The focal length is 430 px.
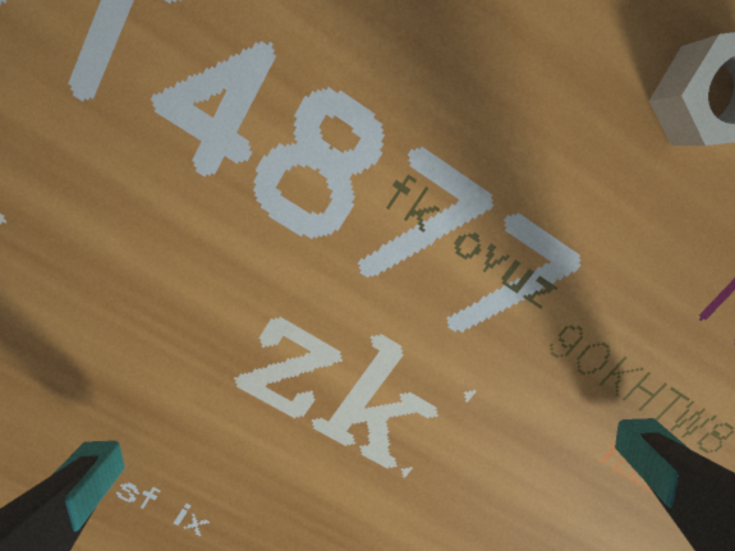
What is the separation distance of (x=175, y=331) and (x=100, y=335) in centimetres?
1.6

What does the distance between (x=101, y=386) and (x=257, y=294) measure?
0.137 feet

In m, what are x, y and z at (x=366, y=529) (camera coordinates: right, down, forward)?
(0.000, 0.062, 0.105)

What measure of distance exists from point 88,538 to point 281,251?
0.297 ft

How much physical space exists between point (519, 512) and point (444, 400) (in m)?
0.036

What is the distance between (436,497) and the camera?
0.102 m

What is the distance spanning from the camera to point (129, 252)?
8.5 cm

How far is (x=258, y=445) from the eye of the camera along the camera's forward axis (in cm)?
9.8

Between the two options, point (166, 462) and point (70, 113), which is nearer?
point (70, 113)

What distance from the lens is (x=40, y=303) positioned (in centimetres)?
8.8

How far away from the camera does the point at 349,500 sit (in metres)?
0.102

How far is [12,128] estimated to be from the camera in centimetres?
7.8

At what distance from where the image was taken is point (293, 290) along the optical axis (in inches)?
3.43

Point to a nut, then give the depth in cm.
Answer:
[693,79], 6.9 cm

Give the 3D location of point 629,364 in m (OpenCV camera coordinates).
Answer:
(0.055, 0.019, 0.092)

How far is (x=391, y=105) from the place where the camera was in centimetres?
7.7
